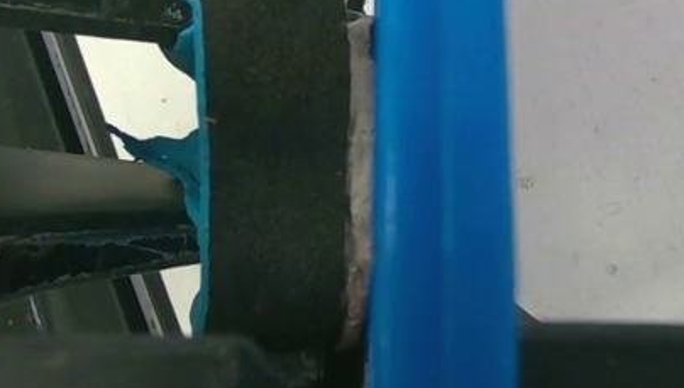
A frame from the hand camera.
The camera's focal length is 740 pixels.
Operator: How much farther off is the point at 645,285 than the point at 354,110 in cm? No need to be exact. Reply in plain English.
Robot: Around 18 cm, I think.
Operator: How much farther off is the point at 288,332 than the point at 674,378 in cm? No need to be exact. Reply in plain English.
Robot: Around 4 cm, I think.
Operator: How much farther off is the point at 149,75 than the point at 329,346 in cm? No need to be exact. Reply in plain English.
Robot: Around 31 cm, I think.
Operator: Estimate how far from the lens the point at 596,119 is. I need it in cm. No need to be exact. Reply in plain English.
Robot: Close to 26 cm.
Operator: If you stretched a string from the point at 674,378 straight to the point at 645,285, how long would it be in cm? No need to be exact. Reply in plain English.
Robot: It's about 24 cm.
